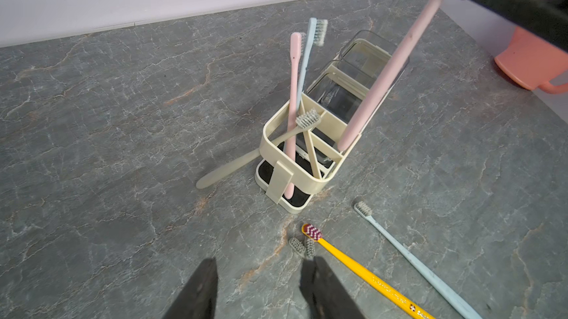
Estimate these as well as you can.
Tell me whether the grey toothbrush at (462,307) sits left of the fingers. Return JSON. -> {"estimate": false}
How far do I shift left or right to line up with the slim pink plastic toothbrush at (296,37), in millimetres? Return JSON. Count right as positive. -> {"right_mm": 36}
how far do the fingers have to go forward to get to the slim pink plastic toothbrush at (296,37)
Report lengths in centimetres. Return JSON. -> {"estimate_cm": 16.9}
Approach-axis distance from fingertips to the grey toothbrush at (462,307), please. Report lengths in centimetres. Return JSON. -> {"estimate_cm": 8.8}
